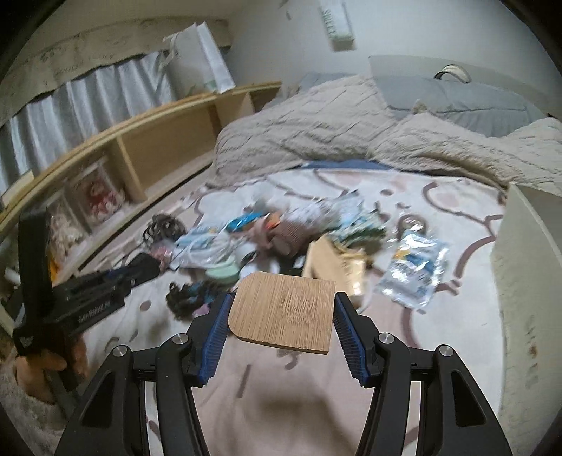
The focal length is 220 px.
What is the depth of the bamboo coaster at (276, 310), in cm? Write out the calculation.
True size ≈ 5.3 cm
Edges: (231, 305), (332, 318)
Size in the image = sqrt((332 - 231)^2 + (318 - 305)^2) = 102 px
Distance from the camera = focal length * true size / size in the image = 220 * 5.3 / 102 = 11.4 cm
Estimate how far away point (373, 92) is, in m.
0.60
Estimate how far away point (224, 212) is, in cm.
45.3
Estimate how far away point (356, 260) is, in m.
0.24
